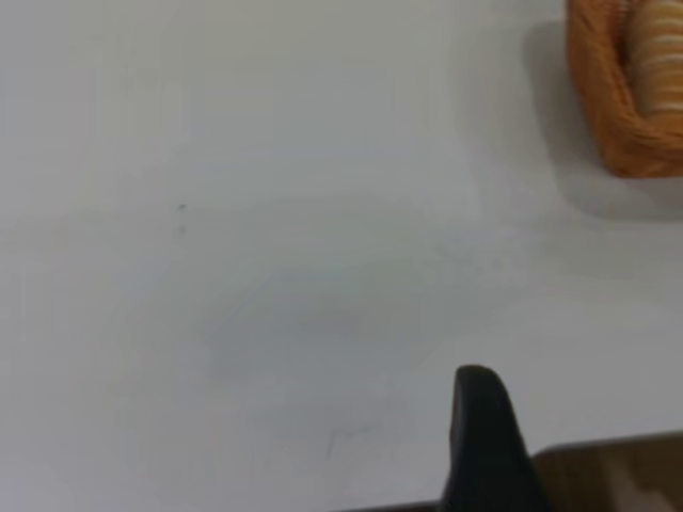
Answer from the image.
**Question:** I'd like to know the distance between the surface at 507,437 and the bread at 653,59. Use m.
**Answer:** 0.463 m

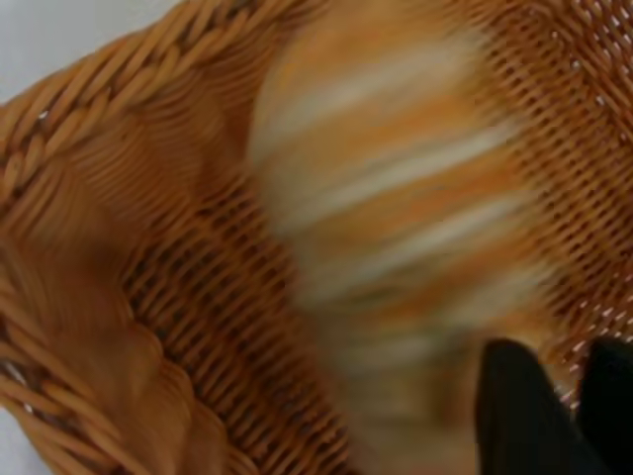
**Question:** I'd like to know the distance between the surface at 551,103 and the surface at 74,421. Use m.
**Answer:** 0.264 m

